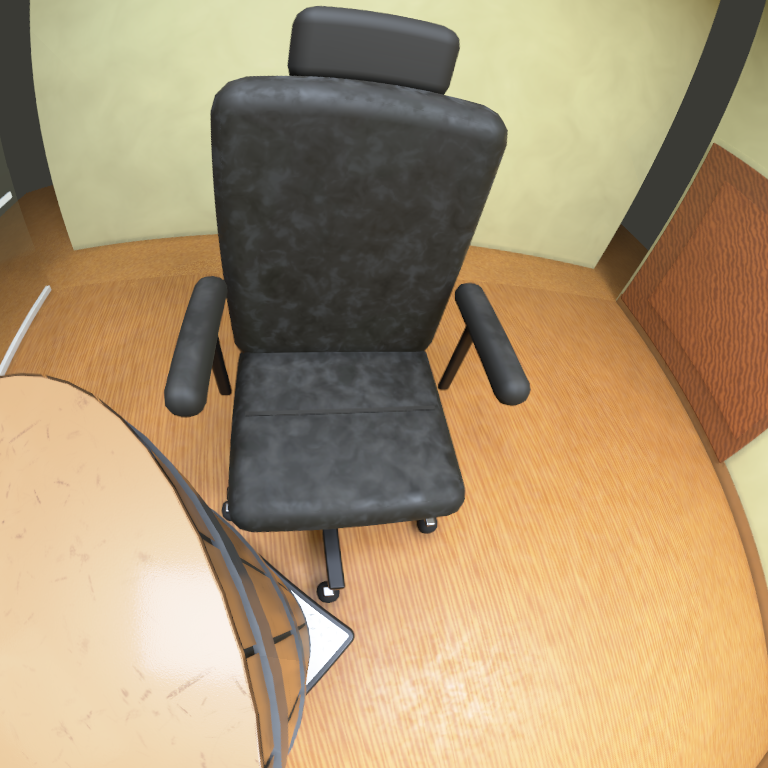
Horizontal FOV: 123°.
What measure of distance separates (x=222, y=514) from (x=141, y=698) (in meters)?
1.060

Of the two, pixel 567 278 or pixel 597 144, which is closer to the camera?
pixel 597 144

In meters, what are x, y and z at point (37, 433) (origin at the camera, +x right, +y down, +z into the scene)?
(-0.202, 0.029, 0.138)

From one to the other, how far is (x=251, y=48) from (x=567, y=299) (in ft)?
8.209

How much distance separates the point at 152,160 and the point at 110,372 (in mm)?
1269

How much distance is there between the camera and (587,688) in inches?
32.39

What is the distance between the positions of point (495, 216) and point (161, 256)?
2216 millimetres

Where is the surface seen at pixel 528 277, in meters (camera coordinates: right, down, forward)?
(1.021, -0.752, 2.317)

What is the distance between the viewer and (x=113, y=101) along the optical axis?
1.111 metres

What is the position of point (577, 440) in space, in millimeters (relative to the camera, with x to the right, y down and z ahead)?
(915, 267, 1512)

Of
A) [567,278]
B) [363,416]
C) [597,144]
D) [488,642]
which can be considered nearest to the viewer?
[363,416]

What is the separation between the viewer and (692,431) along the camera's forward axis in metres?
1.728

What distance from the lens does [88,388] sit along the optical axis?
3.946 feet

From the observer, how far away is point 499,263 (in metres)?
2.346

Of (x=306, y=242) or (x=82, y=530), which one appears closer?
(x=82, y=530)

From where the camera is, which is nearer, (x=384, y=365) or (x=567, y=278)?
(x=384, y=365)

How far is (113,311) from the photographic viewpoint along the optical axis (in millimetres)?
1482

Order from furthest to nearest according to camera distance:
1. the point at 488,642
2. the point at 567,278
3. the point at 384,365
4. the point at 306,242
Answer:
the point at 567,278 > the point at 488,642 > the point at 384,365 > the point at 306,242

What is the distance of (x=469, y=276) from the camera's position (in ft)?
7.062

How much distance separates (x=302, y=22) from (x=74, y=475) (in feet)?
2.048

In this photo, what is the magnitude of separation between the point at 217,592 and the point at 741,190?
277.5 cm

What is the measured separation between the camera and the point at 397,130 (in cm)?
46.1

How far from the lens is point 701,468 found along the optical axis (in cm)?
155.3
